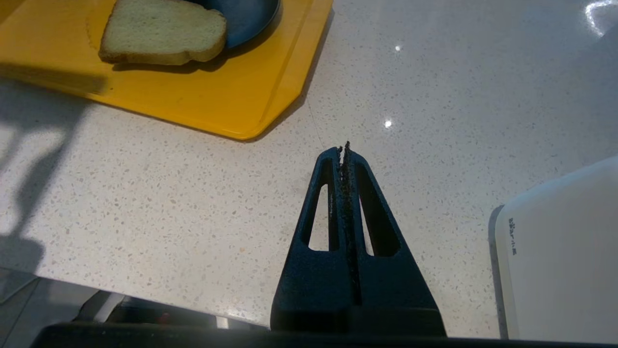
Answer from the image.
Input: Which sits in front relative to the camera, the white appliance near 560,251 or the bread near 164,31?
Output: The white appliance.
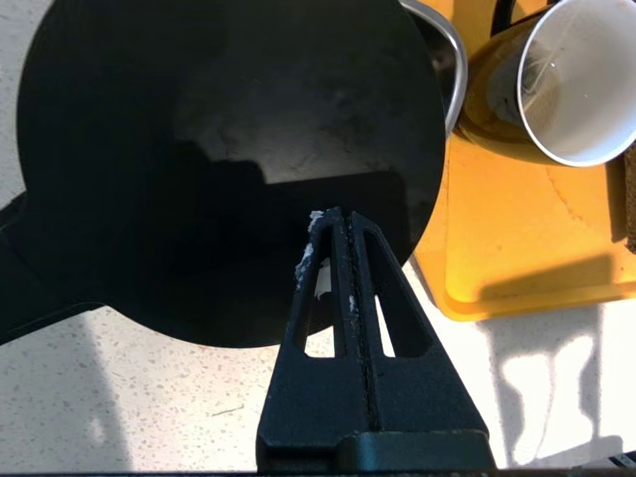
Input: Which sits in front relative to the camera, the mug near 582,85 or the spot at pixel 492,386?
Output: The mug near 582,85.
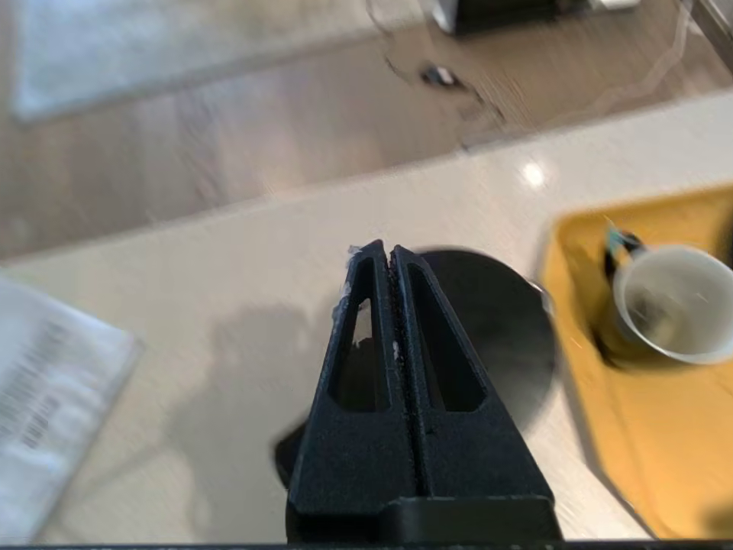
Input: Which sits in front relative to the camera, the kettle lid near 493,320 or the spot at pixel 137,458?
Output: The kettle lid near 493,320.
